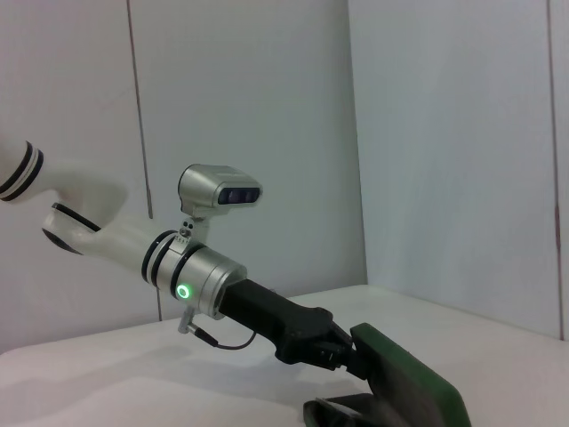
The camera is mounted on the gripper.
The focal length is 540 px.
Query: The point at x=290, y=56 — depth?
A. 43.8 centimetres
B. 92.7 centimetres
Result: B. 92.7 centimetres
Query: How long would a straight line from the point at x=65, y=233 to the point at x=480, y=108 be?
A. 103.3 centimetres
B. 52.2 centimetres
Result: B. 52.2 centimetres
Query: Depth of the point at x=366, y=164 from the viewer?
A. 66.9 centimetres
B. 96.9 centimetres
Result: B. 96.9 centimetres
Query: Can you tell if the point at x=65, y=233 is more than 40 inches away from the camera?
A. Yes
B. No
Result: B. No
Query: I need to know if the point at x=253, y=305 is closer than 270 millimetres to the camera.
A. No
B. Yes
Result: A. No
